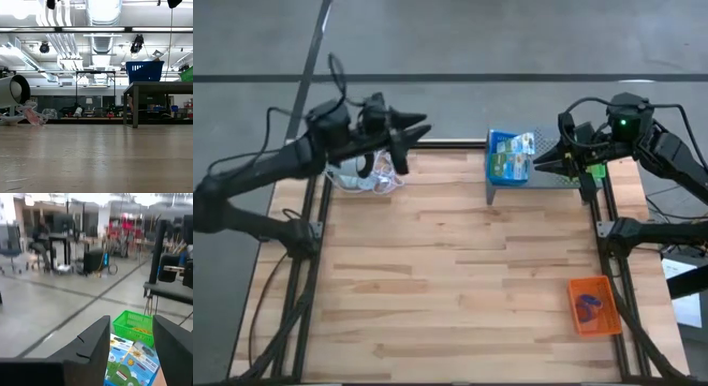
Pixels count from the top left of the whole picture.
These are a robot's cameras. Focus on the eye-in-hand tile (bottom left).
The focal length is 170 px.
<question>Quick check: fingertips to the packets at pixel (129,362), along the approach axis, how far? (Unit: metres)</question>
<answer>0.203 metres in the pointing direction.</answer>
